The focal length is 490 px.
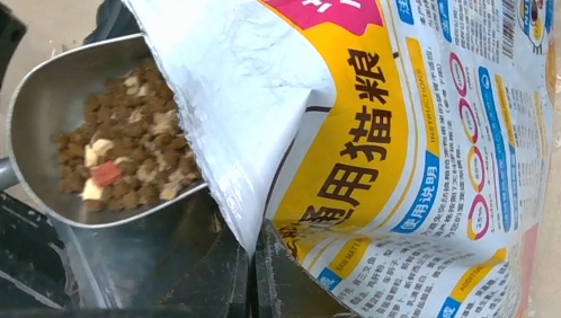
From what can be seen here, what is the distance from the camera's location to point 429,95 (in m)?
0.18

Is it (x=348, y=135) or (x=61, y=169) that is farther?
(x=61, y=169)

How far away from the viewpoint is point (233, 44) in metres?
0.14

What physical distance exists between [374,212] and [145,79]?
0.12 metres

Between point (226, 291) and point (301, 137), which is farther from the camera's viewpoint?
point (301, 137)

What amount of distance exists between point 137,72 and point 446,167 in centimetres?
13.6

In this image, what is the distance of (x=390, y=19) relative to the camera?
0.17m

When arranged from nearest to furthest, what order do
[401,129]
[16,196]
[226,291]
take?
[226,291], [401,129], [16,196]

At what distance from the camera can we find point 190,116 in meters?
0.13

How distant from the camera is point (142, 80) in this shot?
21.6 cm

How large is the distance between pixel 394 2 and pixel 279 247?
0.324 ft

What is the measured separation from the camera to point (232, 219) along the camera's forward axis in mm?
117

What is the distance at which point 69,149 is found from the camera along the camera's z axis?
0.21m

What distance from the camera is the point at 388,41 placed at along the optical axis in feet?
0.53

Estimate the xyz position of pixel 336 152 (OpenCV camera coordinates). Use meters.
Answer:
(0.017, -0.002, 0.150)

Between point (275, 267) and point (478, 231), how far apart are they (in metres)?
0.12

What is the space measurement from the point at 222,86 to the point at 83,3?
1.200 feet

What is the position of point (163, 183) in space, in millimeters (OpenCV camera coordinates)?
(-50, 10, 208)

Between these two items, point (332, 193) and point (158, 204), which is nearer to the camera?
point (332, 193)

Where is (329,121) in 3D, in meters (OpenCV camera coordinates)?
(0.014, -0.011, 0.145)

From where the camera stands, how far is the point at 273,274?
0.10 metres

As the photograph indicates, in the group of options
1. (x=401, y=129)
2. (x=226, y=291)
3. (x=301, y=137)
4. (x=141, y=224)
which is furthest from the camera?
(x=141, y=224)

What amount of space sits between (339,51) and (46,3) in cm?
39.3
